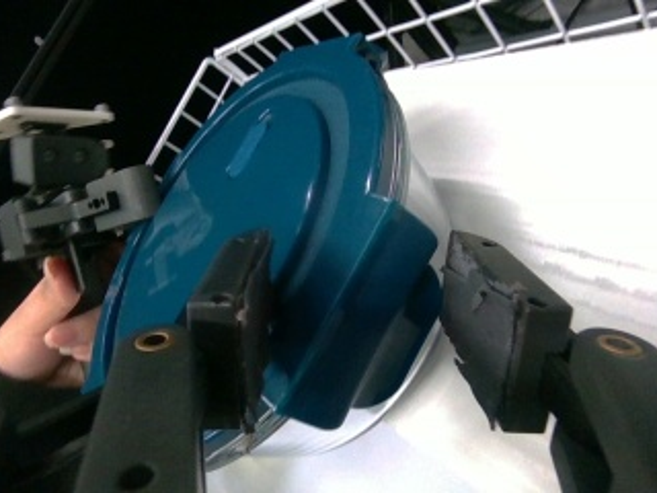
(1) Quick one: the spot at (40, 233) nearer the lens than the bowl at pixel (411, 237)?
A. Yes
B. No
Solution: B
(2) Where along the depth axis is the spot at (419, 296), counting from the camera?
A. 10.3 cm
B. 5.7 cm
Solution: A
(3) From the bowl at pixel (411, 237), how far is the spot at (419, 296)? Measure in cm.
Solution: 1.7 cm
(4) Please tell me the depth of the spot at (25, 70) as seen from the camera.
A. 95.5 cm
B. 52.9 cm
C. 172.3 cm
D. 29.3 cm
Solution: A
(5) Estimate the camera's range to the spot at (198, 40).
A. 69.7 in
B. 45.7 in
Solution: B
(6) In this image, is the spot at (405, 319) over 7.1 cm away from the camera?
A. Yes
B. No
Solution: A
